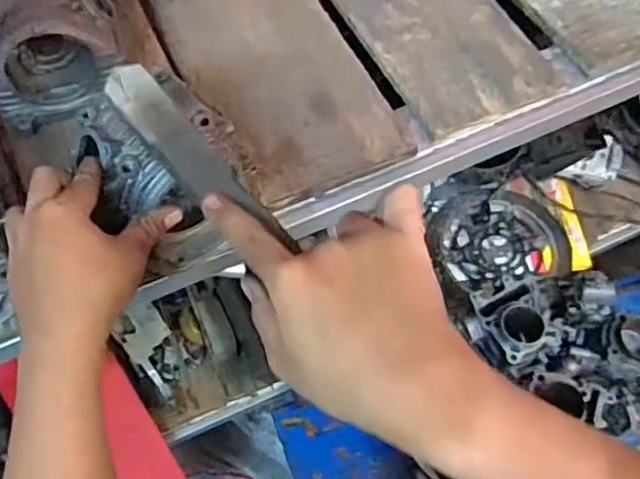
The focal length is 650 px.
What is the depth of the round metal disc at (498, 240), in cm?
120.3
